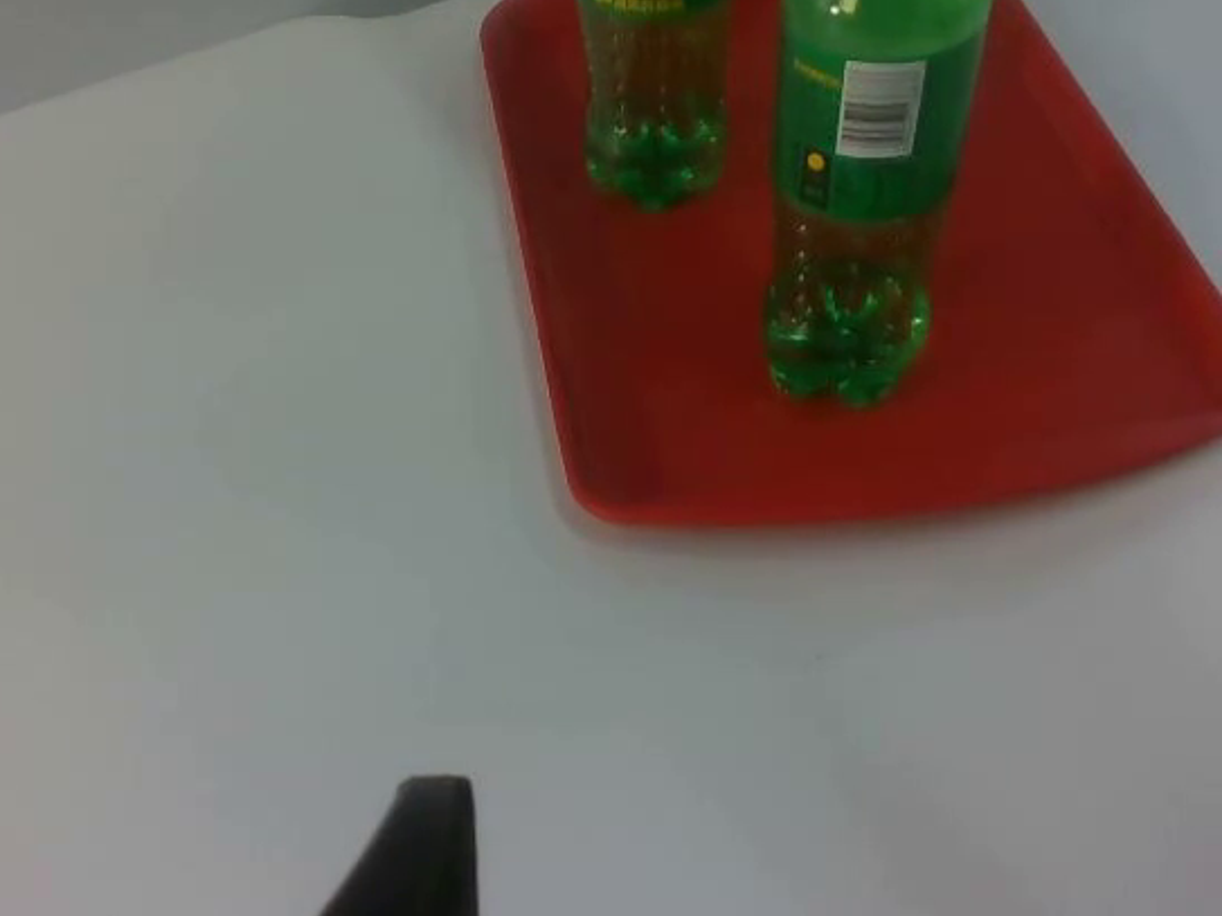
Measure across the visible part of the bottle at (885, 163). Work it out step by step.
Real size ≈ 5.7 cm
Edges: (774, 157), (954, 167)
Size in the image = √((954 − 774)² + (167 − 157)²) = 180 px
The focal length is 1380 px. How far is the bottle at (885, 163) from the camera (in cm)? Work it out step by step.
Depth = focal length × real size ÷ size in the image = 1380 × 5.7 ÷ 180 = 43.7 cm
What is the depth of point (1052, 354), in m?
0.53
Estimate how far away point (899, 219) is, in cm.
45.9
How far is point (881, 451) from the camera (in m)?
0.51
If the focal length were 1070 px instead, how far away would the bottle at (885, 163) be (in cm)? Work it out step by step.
Depth = focal length × real size ÷ size in the image = 1070 × 5.7 ÷ 180 = 33.9 cm
